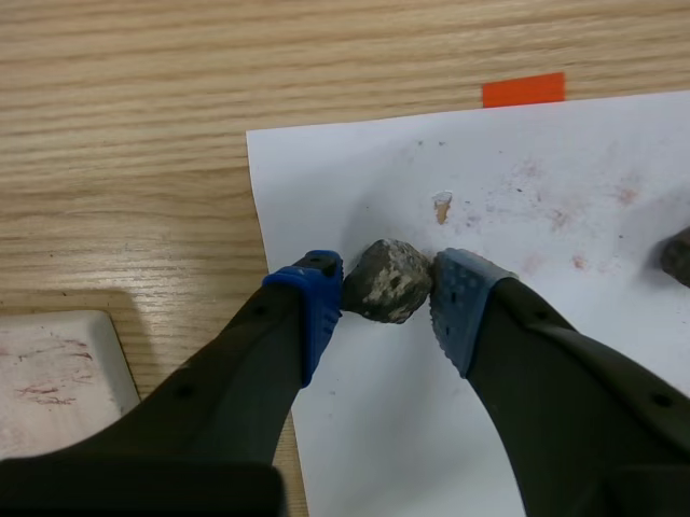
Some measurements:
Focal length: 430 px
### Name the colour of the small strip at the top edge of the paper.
Orange-red

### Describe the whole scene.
A gripper with two dark fingers and blue tips holds a small, rough, rock-like lump over a sheet of white paper on a wooden surface. Another dark lump is partly visible at the right edge, and a pale block with rounded corners sits at the left. A small bright strip lies at the top edge of the paper.

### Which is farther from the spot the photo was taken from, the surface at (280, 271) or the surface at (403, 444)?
surface at (403, 444)

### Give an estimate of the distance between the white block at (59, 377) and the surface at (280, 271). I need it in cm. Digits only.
7.9

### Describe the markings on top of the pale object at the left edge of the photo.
It has several reddish-brown streaks and scratch-like marks.

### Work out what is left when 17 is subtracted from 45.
28

